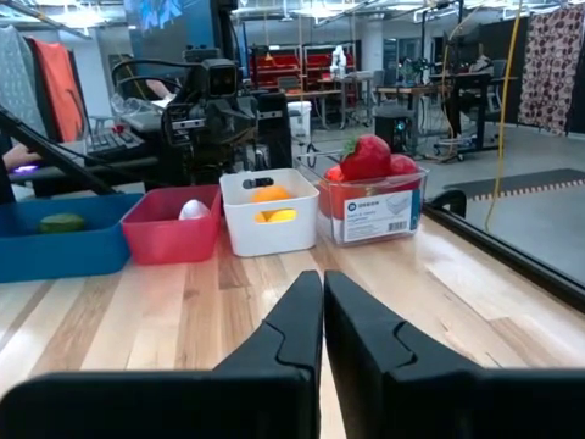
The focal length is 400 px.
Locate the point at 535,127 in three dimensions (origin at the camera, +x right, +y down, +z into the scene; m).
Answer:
(3.447, -1.306, 5.670)

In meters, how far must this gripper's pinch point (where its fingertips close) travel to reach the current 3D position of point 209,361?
0.289

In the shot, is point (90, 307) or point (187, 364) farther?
point (90, 307)

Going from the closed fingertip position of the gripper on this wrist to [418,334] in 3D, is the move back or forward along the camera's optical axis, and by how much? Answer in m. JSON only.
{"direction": "back", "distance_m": 0.040}

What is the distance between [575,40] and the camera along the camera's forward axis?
489.3 centimetres

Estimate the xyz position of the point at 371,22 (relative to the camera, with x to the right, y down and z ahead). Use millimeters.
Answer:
(1005, -2523, 5102)

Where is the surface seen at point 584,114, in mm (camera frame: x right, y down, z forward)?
(3642, -1317, 4991)

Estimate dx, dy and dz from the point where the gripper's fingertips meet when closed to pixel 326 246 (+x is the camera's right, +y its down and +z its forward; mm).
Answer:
(41, 22, 482)

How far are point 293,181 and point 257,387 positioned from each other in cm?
68.8

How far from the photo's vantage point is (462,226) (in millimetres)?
602

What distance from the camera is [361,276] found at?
503 millimetres

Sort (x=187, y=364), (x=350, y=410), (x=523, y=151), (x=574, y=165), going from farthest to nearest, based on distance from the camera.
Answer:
1. (x=523, y=151)
2. (x=574, y=165)
3. (x=187, y=364)
4. (x=350, y=410)

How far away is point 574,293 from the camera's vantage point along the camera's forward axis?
413 millimetres

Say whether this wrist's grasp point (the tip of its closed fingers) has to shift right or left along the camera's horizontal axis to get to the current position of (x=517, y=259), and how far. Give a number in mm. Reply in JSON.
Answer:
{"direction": "right", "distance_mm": 267}

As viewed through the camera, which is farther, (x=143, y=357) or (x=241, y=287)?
(x=241, y=287)

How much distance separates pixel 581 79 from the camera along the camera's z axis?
4937mm

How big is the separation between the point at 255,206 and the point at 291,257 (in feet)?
0.298

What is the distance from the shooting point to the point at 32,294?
501 millimetres

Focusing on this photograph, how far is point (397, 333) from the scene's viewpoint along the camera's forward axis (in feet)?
0.230

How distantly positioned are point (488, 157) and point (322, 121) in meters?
2.114

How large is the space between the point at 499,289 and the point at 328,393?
9.91 inches

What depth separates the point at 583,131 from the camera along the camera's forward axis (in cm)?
506.3

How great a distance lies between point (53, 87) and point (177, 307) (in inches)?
189.61

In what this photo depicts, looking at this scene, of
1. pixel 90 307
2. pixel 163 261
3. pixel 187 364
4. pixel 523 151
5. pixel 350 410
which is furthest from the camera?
pixel 523 151

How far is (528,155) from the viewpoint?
15.294 feet

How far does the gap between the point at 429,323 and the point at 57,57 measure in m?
5.143

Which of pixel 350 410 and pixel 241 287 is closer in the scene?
pixel 350 410
